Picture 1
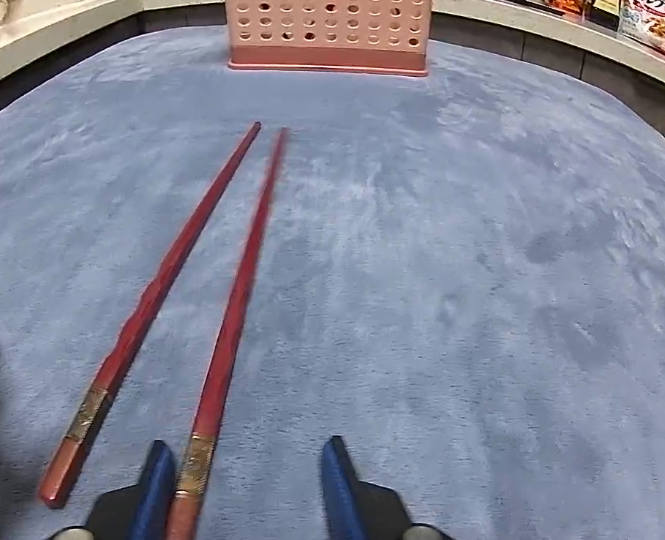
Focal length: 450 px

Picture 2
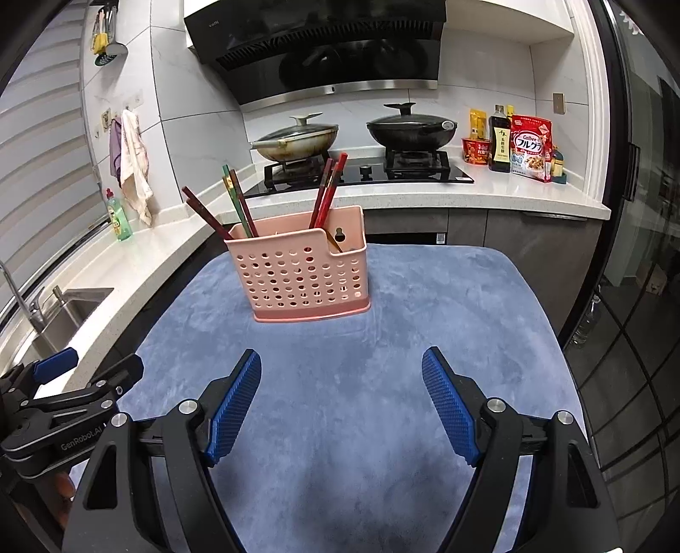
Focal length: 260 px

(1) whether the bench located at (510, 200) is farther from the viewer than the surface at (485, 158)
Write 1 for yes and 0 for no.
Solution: 0
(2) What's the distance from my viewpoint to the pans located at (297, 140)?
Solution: The camera is 764mm from the pans located at (297, 140).
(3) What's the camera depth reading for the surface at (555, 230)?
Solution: I'd estimate 625mm.
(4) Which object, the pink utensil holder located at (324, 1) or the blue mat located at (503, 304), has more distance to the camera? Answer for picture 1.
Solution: The pink utensil holder, it's more distant.
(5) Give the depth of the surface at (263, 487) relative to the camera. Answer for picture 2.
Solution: Depth: 201mm.
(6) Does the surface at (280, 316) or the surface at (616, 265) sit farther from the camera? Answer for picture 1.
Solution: The surface at (616, 265) is the more distant one.
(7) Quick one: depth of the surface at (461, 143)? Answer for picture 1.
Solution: Roughly 284mm from the viewpoint.
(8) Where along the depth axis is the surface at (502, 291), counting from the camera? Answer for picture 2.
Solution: 390mm.
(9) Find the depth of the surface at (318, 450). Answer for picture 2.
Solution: 237mm.
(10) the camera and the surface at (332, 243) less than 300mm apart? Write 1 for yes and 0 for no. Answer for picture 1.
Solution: 1
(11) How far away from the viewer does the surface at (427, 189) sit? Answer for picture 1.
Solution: Close to 235mm.
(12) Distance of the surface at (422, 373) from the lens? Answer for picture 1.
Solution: It's 147mm away.
